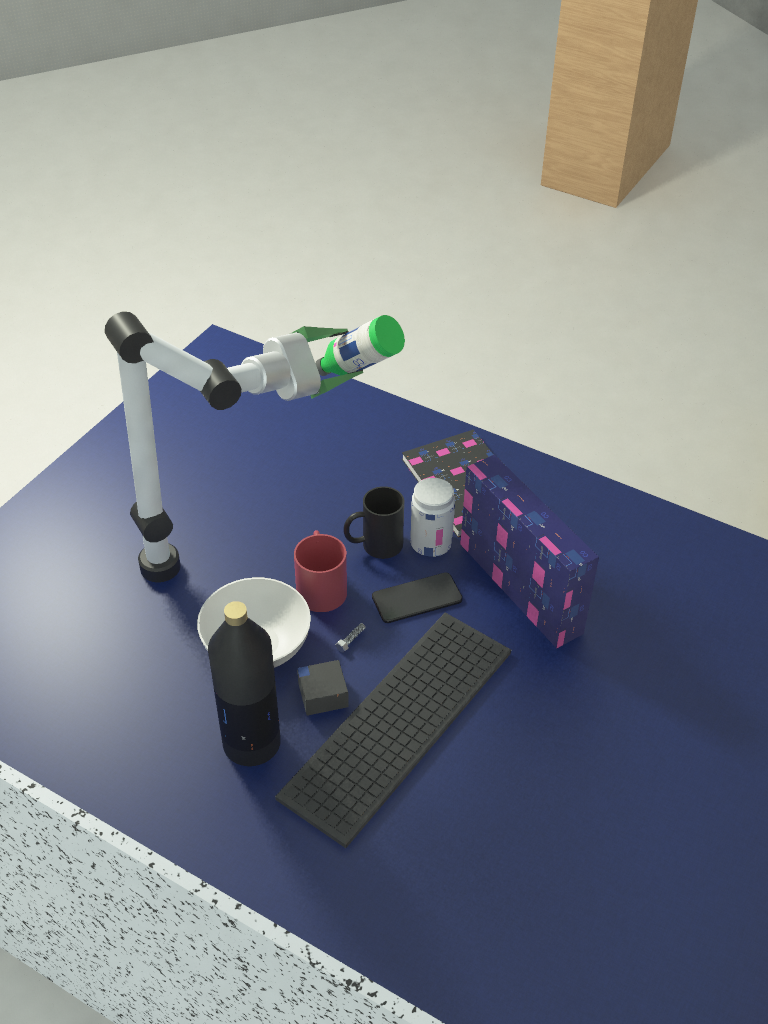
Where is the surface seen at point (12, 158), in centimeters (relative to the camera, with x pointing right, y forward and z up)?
(-131.0, 424.9, 124.7)

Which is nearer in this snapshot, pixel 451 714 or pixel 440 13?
pixel 451 714

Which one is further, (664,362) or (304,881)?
(664,362)

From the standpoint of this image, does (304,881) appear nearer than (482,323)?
Yes

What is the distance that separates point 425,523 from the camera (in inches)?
80.15

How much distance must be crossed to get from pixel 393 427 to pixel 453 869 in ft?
3.060

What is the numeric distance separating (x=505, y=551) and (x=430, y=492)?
0.162 meters

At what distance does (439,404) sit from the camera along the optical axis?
3.334 meters

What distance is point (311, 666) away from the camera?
6.168 ft

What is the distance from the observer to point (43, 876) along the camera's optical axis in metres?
1.799

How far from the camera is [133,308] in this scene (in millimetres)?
3634

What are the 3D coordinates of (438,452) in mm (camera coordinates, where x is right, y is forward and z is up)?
(102, 2260, 112)

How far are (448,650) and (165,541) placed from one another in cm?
50.6

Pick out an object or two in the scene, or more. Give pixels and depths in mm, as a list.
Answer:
- mug (380, 522): 2030 mm
- keyboard (392, 729): 1827 mm

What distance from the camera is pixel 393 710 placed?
72.88 inches

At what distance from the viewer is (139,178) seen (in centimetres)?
416.1

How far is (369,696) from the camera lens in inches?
73.74

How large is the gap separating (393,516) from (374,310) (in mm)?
1726
